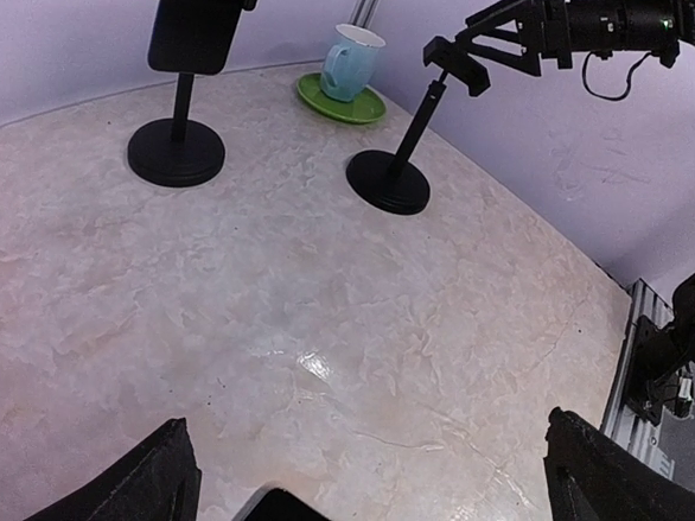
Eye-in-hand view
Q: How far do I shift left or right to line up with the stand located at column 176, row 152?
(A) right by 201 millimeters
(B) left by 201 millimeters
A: B
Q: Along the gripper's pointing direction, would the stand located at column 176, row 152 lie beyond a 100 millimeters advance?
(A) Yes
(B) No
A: A
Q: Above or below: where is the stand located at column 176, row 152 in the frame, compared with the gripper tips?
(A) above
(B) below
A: A
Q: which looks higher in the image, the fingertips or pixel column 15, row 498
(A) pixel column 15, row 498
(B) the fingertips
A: B
